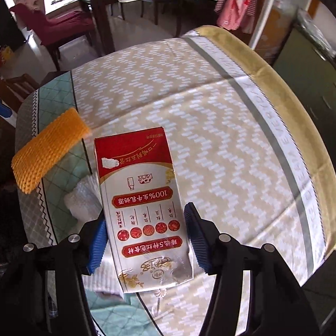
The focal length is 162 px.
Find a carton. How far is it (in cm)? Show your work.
Pixel: (146, 213)
Edge pixels: (106, 220), (181, 207)
Apparent size = sqrt((181 - 106)^2 + (220 - 207)^2) = 76 px
True size ≈ 4.6 cm
Depth = focal length * true size / apparent size = 162 * 4.6 / 76 = 9.8 cm
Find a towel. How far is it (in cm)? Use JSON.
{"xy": [86, 200], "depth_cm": 18.7}
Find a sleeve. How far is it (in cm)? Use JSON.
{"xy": [49, 150], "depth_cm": 18.7}
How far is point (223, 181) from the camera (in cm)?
18.9
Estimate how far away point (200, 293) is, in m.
0.148
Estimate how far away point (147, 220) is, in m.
0.091
